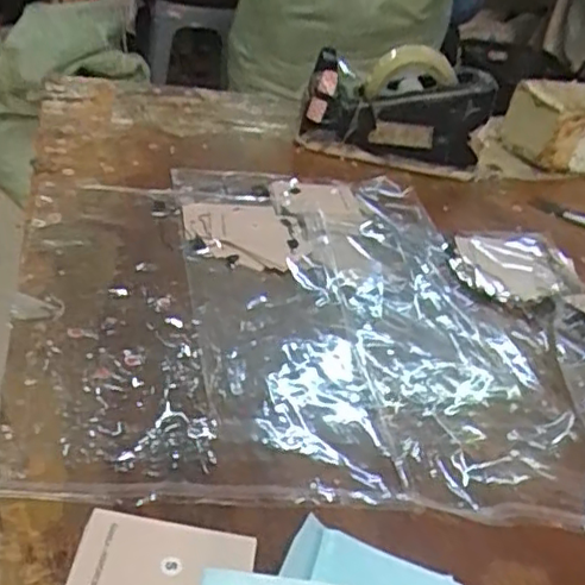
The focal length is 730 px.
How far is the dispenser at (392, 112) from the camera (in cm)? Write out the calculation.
Edge pixels: (312, 73), (490, 117)
Actual size ~ 20.1 cm
Size in pixels = sqrt((490 - 312)**2 + (117 - 73)**2) = 183 px
Distance from the camera = focal length * actual size / size in pixels = 730 * 20.1 / 183 = 80.2 cm
